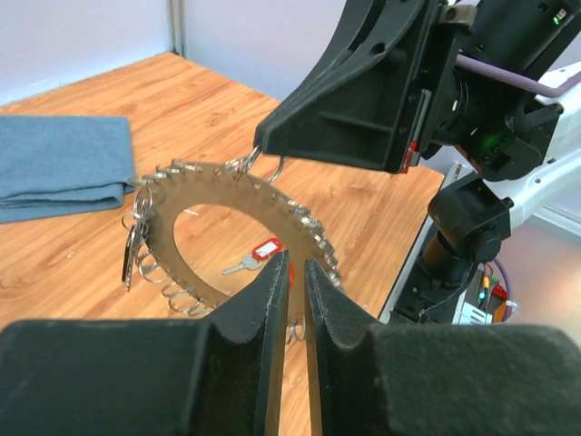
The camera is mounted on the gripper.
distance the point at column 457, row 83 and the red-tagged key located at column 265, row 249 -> About 31.2 centimetres
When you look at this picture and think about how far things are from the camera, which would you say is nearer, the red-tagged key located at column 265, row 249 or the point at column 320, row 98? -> The point at column 320, row 98
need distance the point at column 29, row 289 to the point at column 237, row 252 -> About 23.4 centimetres
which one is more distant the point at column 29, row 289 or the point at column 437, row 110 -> The point at column 29, row 289
